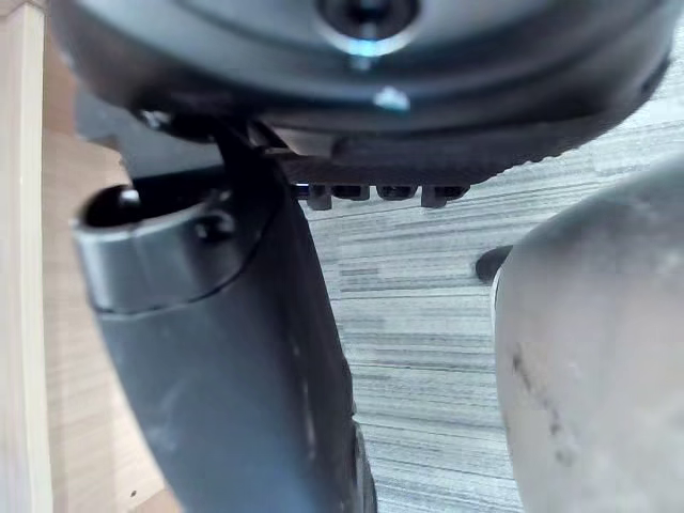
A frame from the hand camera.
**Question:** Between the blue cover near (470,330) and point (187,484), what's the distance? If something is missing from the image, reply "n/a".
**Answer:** n/a

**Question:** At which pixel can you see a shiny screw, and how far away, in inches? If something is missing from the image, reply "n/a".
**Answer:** (390,100), 1.8 inches

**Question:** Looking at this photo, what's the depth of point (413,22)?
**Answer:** In this image, the depth of point (413,22) is roughly 1.5 inches.

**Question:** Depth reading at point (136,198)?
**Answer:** The camera is separated from point (136,198) by 2.0 inches.

